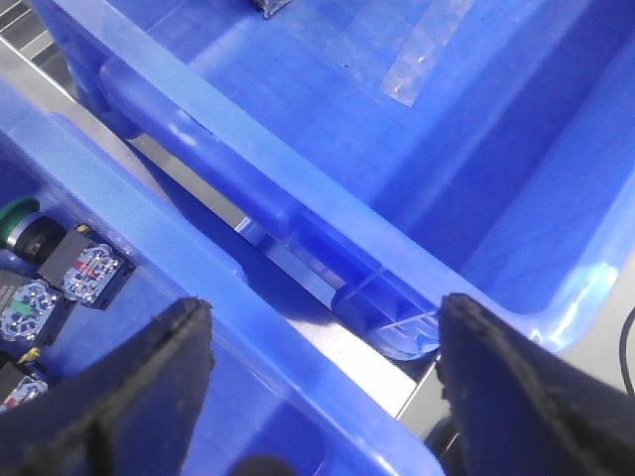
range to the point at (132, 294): 31.5cm
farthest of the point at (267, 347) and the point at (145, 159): the point at (145, 159)
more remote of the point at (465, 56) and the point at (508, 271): the point at (465, 56)
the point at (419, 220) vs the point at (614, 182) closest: the point at (614, 182)
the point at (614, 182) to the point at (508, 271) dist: 6.9cm
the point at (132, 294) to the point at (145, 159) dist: 9.2cm
